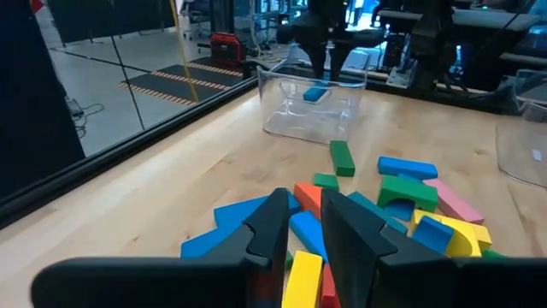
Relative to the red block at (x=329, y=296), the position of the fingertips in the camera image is higher.
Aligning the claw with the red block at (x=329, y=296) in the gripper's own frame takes 1.2 inches to the right and 4.6 inches down.
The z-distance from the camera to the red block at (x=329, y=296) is 8.3 inches.
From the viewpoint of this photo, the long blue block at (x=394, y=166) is 14.9 inches away.
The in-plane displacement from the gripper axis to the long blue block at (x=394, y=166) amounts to 5.9 inches to the right and 3.4 inches down.
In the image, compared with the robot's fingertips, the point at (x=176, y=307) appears lower.
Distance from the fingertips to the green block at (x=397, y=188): 9.5 inches.
